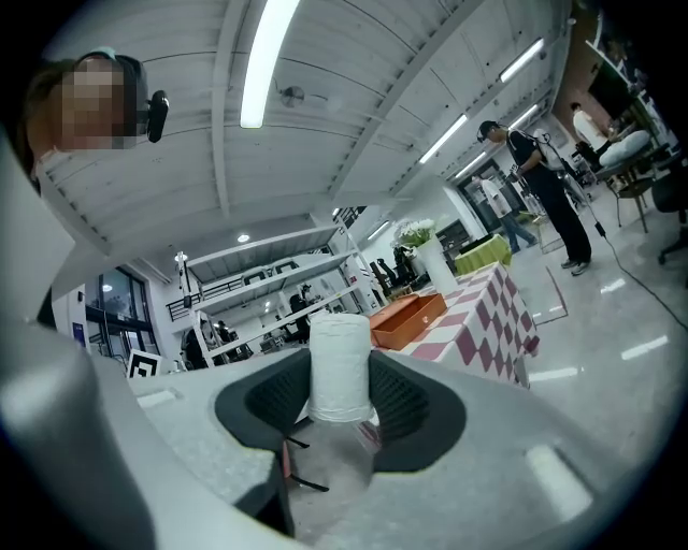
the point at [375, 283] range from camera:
2.08 m
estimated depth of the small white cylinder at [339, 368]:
0.09 m
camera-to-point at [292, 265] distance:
1.88 m
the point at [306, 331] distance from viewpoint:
2.96 m
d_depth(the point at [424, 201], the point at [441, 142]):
2.07 m
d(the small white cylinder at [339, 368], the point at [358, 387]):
0.02 m
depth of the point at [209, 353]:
1.03 m
